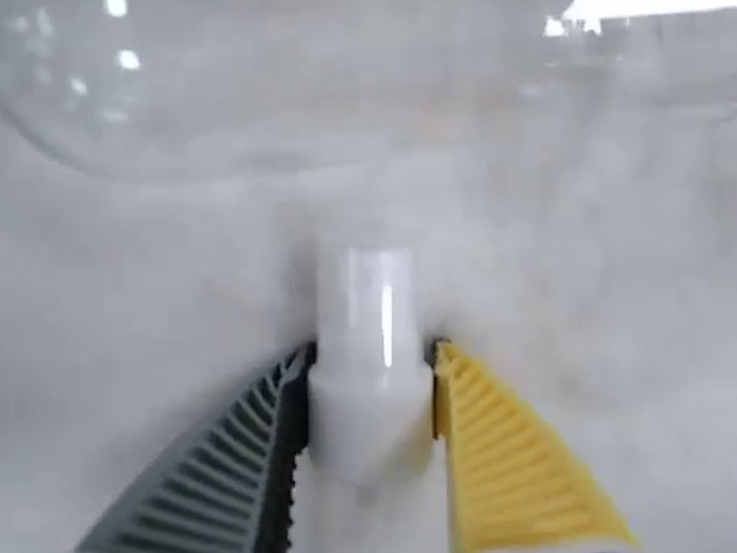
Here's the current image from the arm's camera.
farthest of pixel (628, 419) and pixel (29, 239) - pixel (628, 419)
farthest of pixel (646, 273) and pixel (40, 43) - pixel (646, 273)
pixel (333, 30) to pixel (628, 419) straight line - 104 millimeters
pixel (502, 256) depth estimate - 127 millimeters
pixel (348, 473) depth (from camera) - 114 millimeters
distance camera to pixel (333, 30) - 112 millimeters
